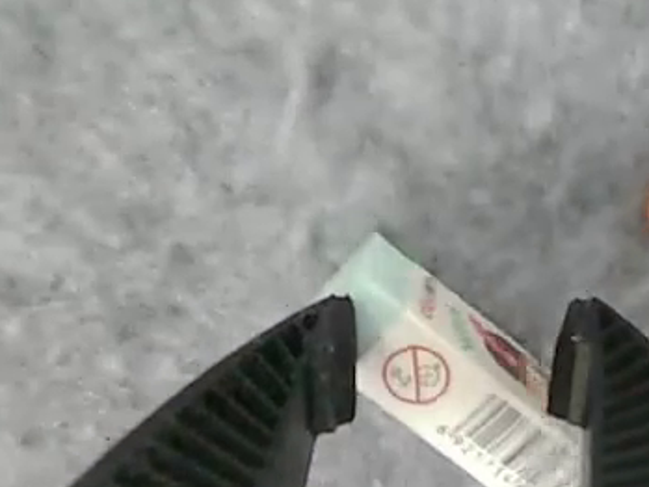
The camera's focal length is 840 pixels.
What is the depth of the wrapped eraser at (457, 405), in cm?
13.2
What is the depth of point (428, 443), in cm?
14.4
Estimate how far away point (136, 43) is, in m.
0.121
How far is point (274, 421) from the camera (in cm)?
10.4
